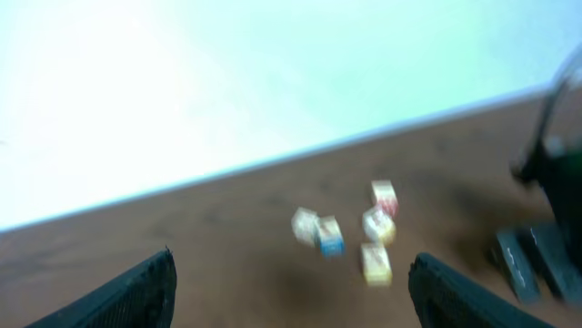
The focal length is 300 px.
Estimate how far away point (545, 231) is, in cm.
26.7
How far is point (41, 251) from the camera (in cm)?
49.4
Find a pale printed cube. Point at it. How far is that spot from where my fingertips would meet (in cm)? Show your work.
Where the fingertips would meet: pixel (288, 269), depth ≈ 9.5 cm
Pale printed cube: pixel (375, 254), depth ≈ 39.3 cm
Forward = object depth - fingertip depth = 39.3 - 9.5 = 29.8 cm
Right of the fingertips ≈ 11.2 cm
Down from the fingertips ≈ 8.6 cm
Straight-line distance = sqrt(forward^2 + right^2 + down^2) = sqrt(29.8^2 + 11.2^2 + 8.6^2) = 33.0 cm
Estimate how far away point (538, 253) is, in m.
0.264
